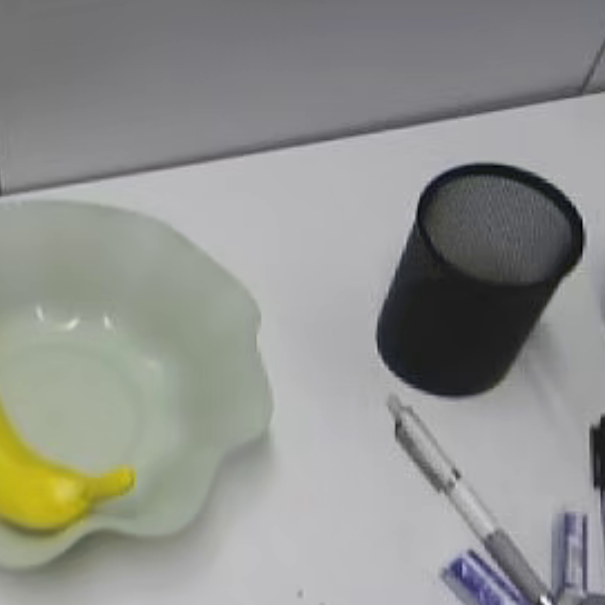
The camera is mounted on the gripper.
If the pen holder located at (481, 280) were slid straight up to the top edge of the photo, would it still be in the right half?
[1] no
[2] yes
[2]
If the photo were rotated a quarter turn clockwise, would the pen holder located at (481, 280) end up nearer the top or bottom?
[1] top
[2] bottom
[2]
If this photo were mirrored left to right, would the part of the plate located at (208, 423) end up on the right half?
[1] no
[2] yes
[2]
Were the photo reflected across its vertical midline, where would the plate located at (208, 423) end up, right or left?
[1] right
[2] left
[1]
